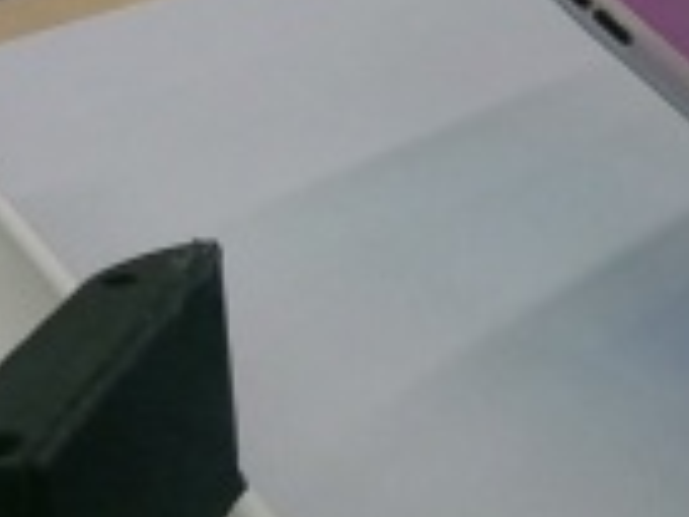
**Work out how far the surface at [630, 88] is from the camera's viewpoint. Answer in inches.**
15.5 in

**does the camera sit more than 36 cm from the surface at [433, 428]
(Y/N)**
N

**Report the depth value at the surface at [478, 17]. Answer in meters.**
0.453 m

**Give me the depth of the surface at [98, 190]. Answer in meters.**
0.361 m

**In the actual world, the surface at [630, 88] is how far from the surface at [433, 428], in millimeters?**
187 mm

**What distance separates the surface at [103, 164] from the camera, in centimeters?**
37.5 cm

